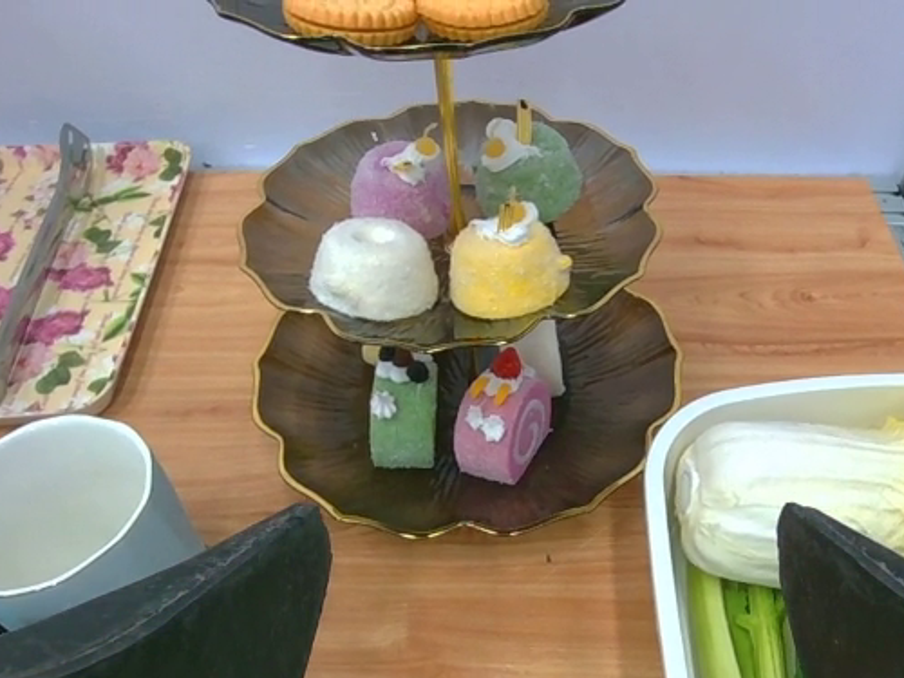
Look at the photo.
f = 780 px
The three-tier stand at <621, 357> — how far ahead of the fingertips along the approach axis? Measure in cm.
26.2 centimetres
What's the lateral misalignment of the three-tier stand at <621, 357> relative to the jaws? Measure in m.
right 0.044 metres
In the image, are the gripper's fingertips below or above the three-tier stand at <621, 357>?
below
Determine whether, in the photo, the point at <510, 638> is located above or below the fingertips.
below
